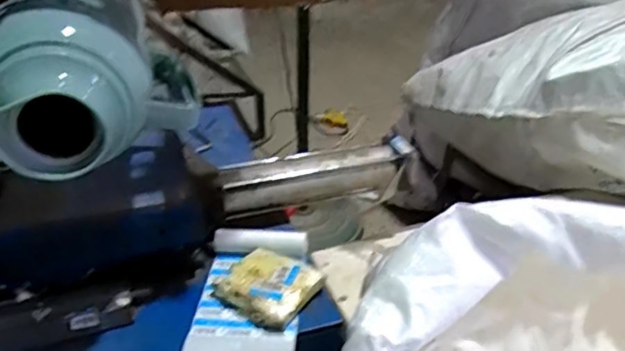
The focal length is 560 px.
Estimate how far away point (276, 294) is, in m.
0.60
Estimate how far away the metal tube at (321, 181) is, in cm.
75.0
